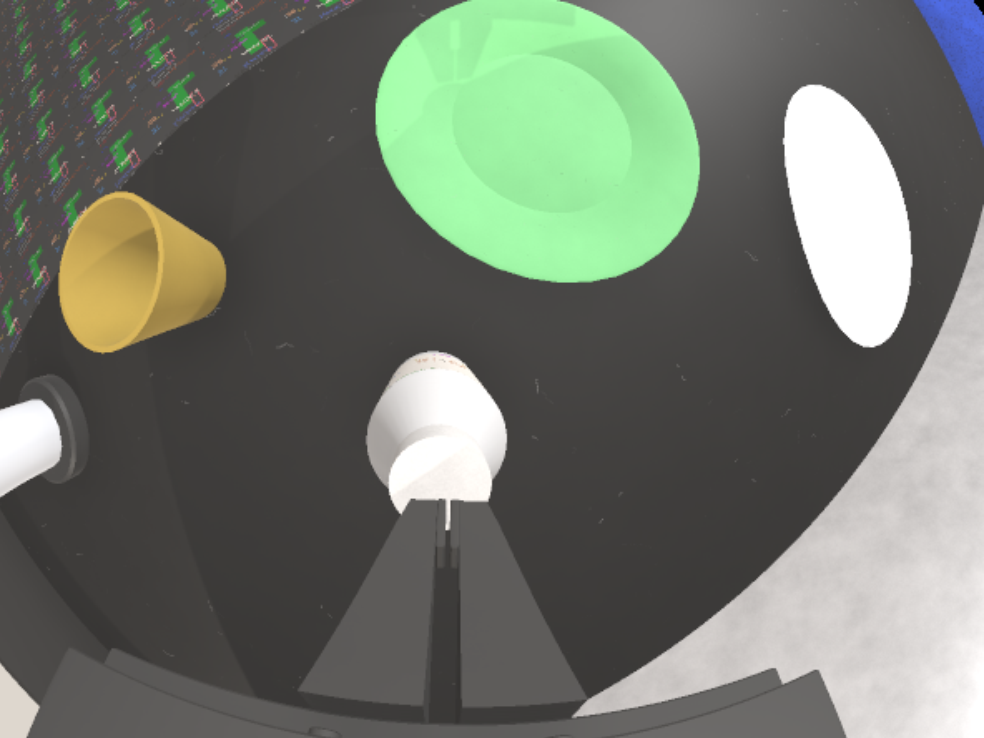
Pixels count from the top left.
left or right from the jaws to the plate at pixel (539, 138) ... right
distance, fingertips to the bottle ... 0.8 inches
shift to point the gripper at the cup ... 7.7 inches to the left and 2.0 inches up
claw alignment to pixel (432, 70) ... 0.5 inches to the left and 6.1 inches up
L/R offset from the fingertips to pixel (223, 334) ... 5.8 inches to the left
Image vertical correction to aim the fingers at the plate at pixel (539, 138) ... up
gap fingertips pixel (559, 398) ... 6.5 inches
